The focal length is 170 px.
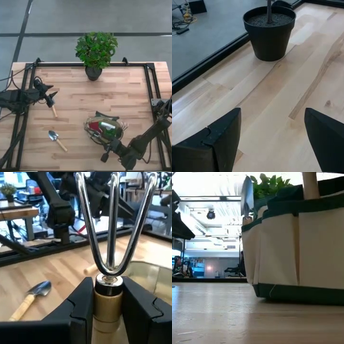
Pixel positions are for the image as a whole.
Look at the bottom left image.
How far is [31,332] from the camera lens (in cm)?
3.4

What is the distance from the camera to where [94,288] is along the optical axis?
0.310 ft

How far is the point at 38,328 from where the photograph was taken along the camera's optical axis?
0.035 meters

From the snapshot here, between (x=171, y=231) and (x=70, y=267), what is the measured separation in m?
3.633

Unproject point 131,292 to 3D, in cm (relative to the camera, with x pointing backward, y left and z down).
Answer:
(-8.2, -2.2, 1.6)

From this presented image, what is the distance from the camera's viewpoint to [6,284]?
437 mm

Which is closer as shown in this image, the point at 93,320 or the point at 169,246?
the point at 93,320

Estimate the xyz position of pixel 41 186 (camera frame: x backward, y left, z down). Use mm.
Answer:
(-619, 161, -258)

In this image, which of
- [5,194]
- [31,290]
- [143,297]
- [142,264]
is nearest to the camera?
[143,297]

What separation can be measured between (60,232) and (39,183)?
0.633 feet

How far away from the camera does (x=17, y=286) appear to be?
425 mm

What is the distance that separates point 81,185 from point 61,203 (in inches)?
19.77

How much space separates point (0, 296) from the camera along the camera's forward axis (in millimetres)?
394

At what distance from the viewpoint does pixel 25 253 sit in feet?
1.811

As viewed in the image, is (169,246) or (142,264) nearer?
(142,264)

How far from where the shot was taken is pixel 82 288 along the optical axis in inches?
3.45

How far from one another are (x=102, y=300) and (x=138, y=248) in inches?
22.30
